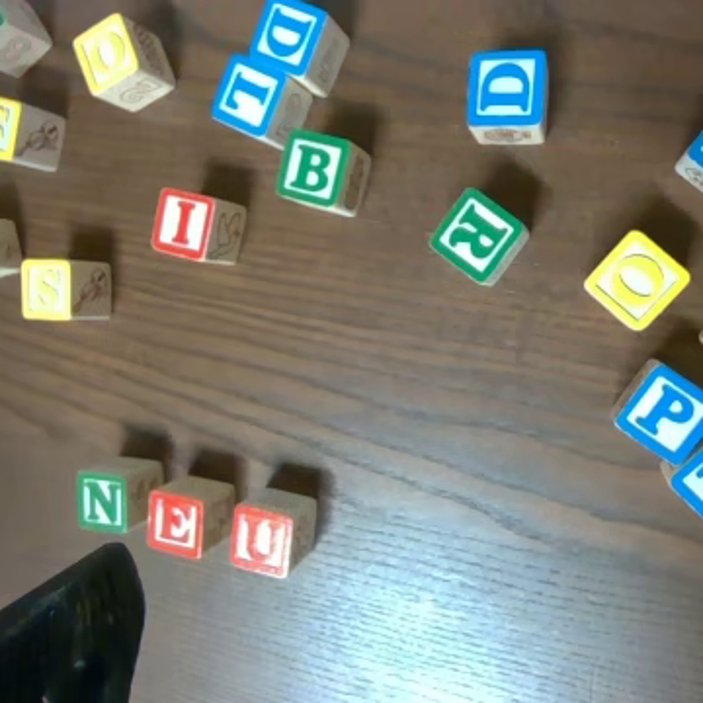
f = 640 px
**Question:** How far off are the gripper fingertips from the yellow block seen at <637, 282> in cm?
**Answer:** 18.5 cm

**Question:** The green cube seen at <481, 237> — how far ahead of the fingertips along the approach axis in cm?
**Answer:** 18.5 cm

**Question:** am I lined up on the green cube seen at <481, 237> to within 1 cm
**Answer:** no

